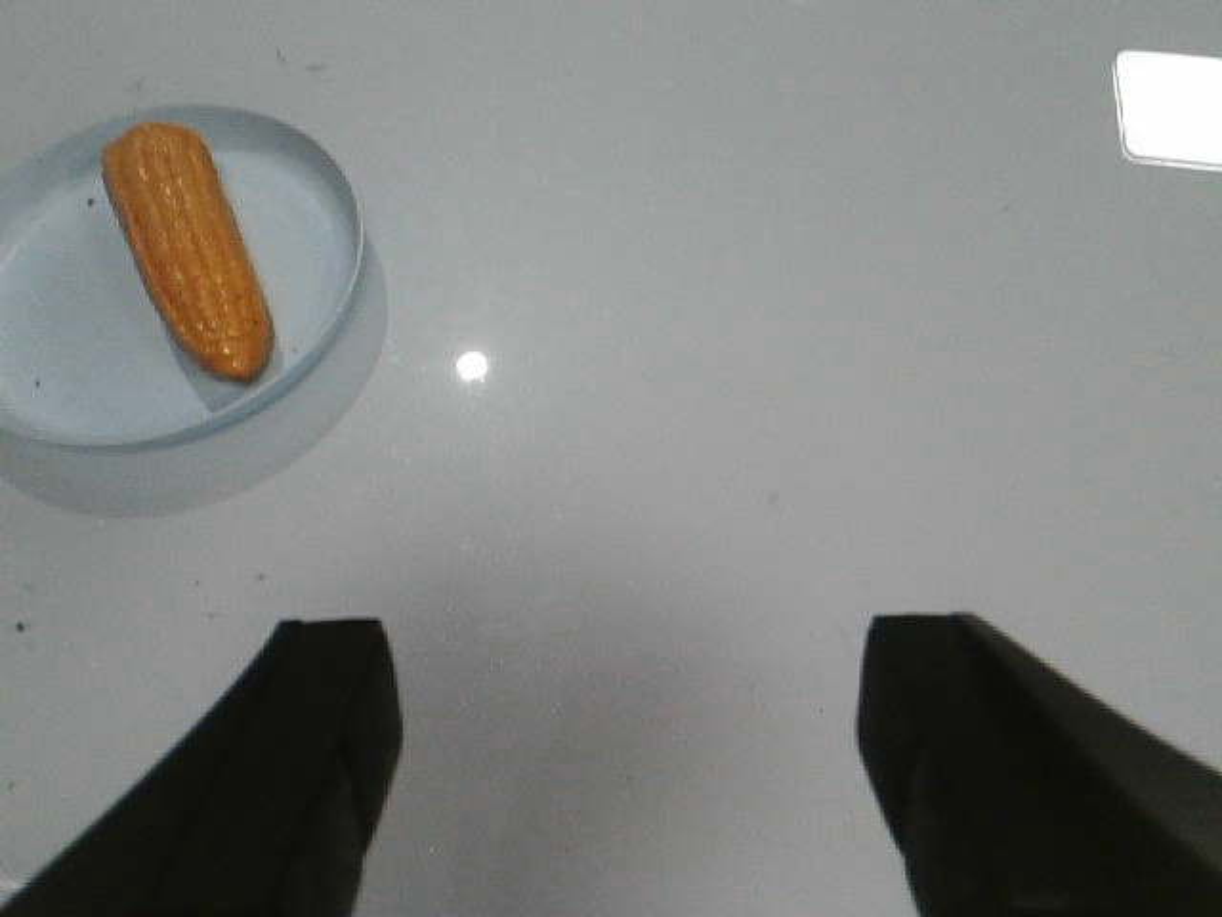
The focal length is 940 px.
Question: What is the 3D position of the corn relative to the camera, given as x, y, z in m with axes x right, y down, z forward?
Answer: (-0.189, -0.112, 0.402)

